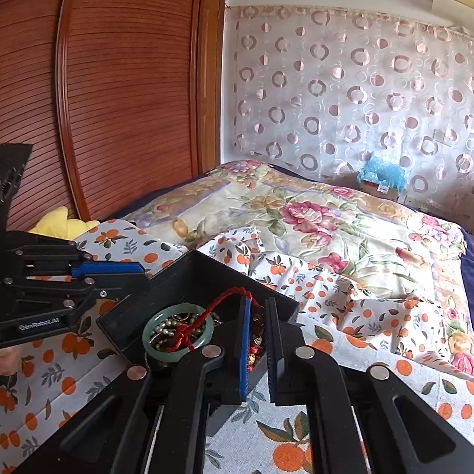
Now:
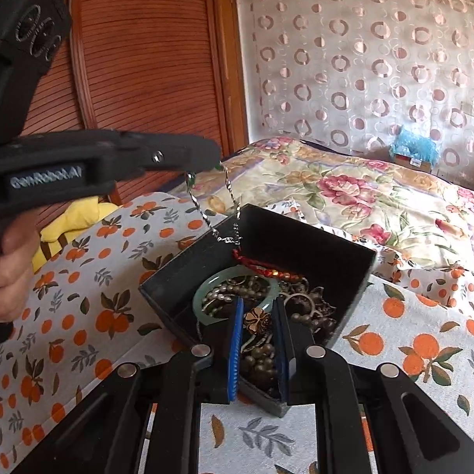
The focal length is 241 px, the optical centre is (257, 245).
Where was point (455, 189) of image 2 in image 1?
[420, 216]
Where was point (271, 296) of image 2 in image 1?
[206, 333]
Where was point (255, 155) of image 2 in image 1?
[223, 178]
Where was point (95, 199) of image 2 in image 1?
[65, 213]
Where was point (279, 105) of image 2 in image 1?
[252, 127]
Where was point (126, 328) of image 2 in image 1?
[87, 351]
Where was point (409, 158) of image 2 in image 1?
[377, 185]
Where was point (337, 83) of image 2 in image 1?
[311, 108]
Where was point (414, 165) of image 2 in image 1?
[382, 191]
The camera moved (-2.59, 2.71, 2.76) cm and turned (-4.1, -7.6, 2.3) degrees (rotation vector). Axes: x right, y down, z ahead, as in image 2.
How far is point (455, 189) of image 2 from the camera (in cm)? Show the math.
Same point in image 1: (420, 216)
Lens distortion: too large to triangulate
Estimated depth ~ 86.9 cm
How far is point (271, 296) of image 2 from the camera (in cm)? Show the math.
Same point in image 1: (206, 333)
Lens distortion: too large to triangulate
Estimated depth ~ 17.5 cm
